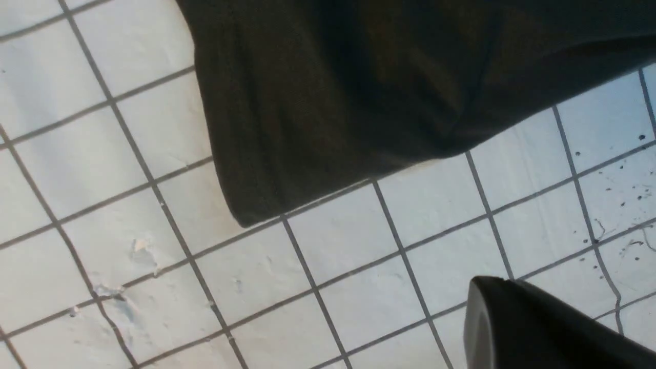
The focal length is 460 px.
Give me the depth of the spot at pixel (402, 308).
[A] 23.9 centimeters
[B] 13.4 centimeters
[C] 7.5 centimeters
A
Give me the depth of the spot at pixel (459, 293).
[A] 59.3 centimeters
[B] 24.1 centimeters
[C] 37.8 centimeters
B
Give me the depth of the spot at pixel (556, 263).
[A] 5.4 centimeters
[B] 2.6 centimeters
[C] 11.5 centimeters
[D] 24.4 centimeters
D
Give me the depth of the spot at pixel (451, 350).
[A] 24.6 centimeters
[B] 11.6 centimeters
A
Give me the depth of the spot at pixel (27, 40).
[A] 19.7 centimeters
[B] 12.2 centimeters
A
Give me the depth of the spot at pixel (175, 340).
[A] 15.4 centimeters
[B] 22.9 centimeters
B
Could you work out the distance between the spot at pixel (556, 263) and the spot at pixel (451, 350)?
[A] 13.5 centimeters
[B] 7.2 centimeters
B
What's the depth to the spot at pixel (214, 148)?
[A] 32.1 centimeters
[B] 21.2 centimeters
B
